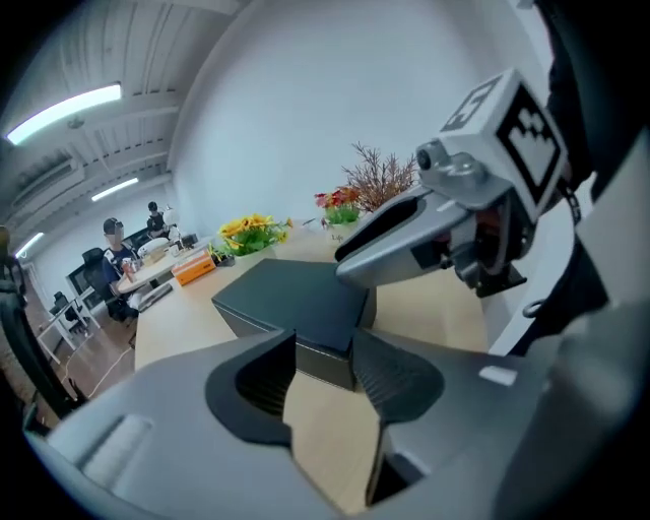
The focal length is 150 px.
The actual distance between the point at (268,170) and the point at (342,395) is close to 1308 mm.
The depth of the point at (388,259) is 87 mm.
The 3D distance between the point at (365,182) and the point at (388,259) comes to 401 mm.
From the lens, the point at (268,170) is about 1044 mm away.
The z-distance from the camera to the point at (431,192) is 104 mm.
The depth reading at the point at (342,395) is 134 mm.
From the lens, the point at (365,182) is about 412 mm away.
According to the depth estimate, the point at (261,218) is 406 mm from the camera.
